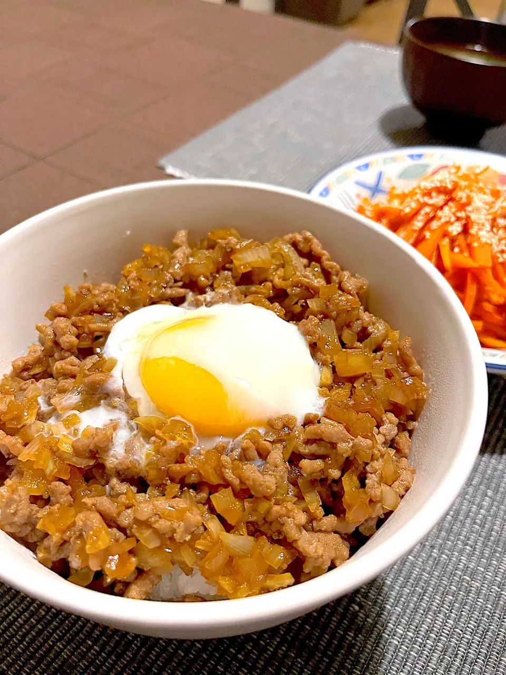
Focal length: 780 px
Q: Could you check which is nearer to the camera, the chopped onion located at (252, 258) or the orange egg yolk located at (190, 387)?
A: orange egg yolk
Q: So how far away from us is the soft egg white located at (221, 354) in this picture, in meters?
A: 0.239
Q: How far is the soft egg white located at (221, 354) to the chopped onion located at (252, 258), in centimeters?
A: 4.4
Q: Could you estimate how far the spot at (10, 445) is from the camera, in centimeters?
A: 22.0
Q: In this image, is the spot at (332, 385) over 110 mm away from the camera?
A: Yes
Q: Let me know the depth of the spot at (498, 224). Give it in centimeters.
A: 33.2
